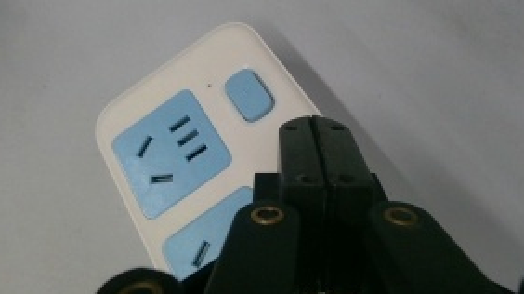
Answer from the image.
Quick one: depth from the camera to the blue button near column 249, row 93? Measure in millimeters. 136 mm
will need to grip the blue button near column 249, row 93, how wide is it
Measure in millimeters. 12 mm
